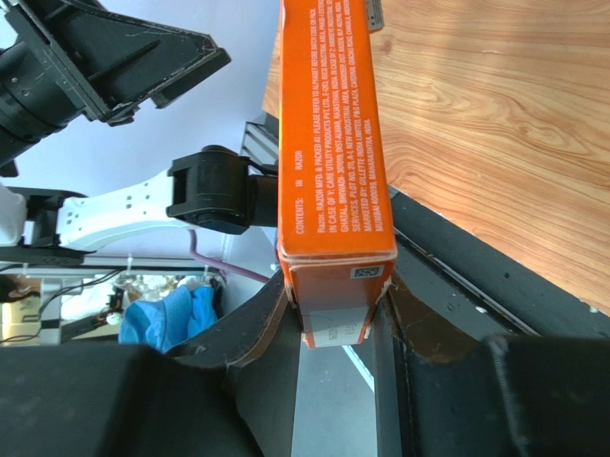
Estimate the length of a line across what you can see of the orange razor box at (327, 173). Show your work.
True size ≈ 2.4 cm
Opposite edges: (279, 173), (385, 173)
Apparent size = 385 - 279 = 106 px
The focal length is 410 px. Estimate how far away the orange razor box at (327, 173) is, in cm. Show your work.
Distance = focal length · true size / apparent size = 410 · 2.4 / 106 = 9.3 cm
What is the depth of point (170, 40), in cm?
25.6
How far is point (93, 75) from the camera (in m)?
0.250
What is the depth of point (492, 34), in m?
0.275
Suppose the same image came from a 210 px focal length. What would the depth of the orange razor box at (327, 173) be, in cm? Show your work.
Distance = focal length · true size / apparent size = 210 · 2.4 / 106 = 4.8 cm
